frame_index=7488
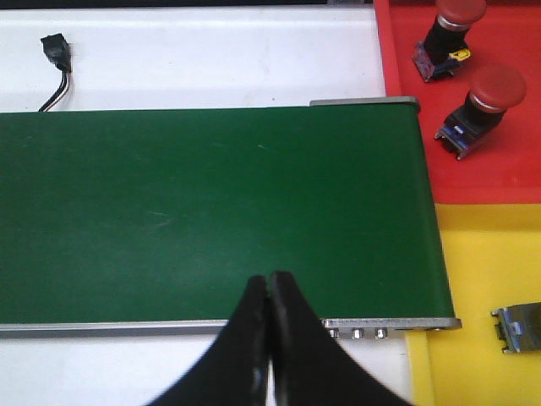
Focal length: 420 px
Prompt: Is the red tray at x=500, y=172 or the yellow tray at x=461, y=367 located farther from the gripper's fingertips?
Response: The red tray.

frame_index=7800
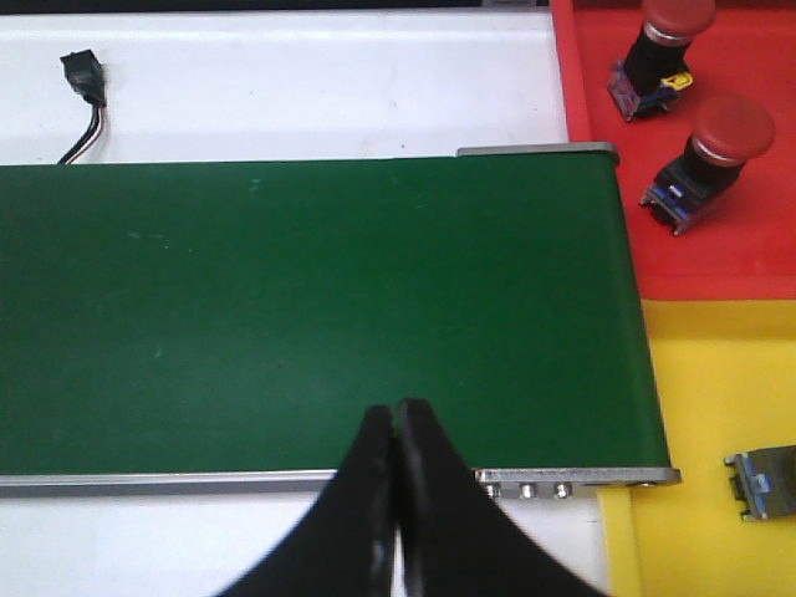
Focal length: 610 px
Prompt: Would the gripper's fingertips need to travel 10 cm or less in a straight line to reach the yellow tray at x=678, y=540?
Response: No.

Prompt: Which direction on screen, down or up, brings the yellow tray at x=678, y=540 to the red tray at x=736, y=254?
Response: Up.

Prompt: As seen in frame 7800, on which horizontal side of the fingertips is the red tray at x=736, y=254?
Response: Right.

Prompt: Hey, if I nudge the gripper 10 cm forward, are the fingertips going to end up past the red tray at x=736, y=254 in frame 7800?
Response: No.

